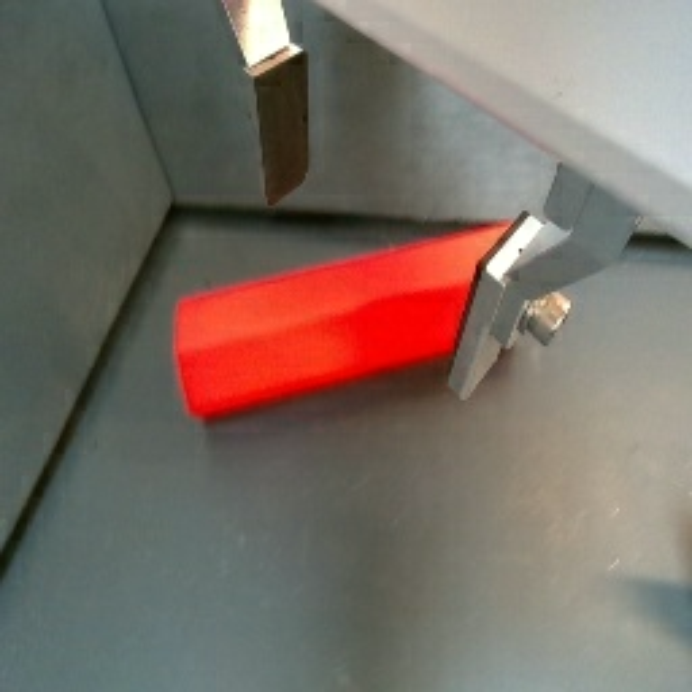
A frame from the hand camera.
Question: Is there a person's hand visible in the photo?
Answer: No, there isn't.

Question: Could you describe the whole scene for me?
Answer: A bright red, elongated block with flat faces lies on a smooth grey surface, near a corner where grey walls meet. Two metal gripper fingers reach in from above, and the one on the right overlaps the block's right end in view. A pale grey part of the device cuts across the upper right.

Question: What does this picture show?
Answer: It shows a robot gripper's metal fingers over a long red block lying in a grey, walled area.

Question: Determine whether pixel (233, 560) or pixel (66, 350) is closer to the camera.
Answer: pixel (233, 560)

